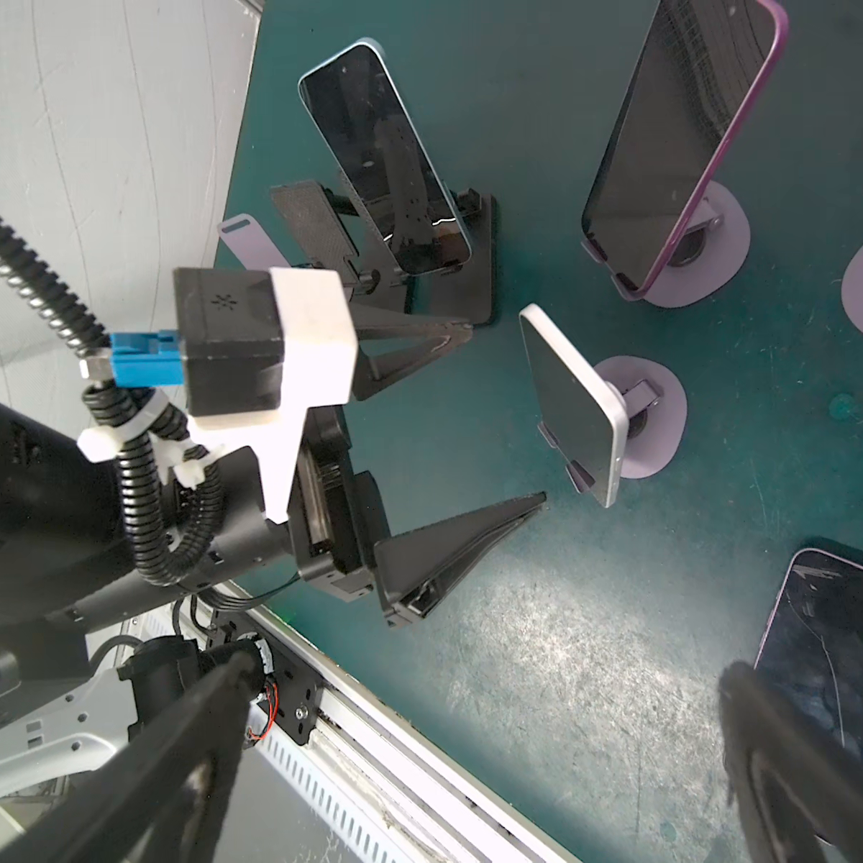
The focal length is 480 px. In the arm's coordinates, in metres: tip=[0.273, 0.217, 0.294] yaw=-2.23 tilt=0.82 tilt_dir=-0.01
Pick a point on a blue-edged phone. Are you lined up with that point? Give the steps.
Blue-edged phone: at (380, 149)
Going straight down, the gripper lands at: (702, 555)
Offset right in the image ≈ -0.164 m
Offset up in the image ≈ 0.256 m
Image right, in the arm's axes = (cos(yaw), sin(yaw)) = (cos(-2.23), sin(-2.23)) = (-0.612, -0.790)
Image up, in the arm's axes = (-sin(yaw), cos(yaw)) = (0.790, -0.612)
Move = offset right * image right + offset up * image up = -0.164 * (-0.612, -0.790) + 0.256 * (0.790, -0.612) = (0.303, -0.027) m
Goal = tip + move = (0.273, 0.217) + (0.303, -0.027) = (0.576, 0.190) m
Length of the move = sqrt(0.303^2 + (-0.027)^2) = 0.304 m
Lined up (within 0.02 m)? 0.304 >= 0.02, so no
